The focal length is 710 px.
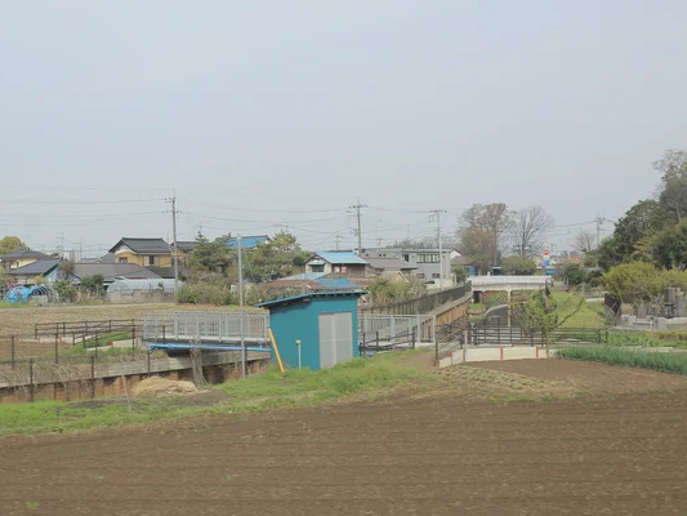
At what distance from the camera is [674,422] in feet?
44.9

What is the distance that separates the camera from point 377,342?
25938mm

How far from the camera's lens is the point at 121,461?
1139cm

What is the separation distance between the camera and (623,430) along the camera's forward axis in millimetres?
12993

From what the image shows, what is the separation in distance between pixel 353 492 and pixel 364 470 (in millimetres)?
1080

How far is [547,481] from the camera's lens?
9.70 meters

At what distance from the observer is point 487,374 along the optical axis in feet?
65.7

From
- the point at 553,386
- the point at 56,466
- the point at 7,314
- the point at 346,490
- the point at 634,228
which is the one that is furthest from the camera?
the point at 634,228

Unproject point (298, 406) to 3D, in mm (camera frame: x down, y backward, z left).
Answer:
(3487, -16528, 1058)

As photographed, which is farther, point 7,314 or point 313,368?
point 7,314

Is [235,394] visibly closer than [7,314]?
Yes

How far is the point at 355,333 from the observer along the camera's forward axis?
24076 millimetres

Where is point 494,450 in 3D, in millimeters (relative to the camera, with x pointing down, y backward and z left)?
(3122, -11499, -2441)

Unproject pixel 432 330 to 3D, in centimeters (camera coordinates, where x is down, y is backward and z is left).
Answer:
(301, -2930, -367)

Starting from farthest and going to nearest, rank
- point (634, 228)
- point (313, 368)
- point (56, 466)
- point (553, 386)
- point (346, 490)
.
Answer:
point (634, 228)
point (313, 368)
point (553, 386)
point (56, 466)
point (346, 490)

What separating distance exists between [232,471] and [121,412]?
6.73 metres

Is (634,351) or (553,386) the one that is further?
(634,351)

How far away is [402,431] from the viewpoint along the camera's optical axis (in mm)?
13221

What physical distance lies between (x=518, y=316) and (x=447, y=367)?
14.6 metres

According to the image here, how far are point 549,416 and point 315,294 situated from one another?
387 inches

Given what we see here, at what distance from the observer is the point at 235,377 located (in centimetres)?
2950

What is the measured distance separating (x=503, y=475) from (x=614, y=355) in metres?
14.3

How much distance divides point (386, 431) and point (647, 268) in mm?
33811
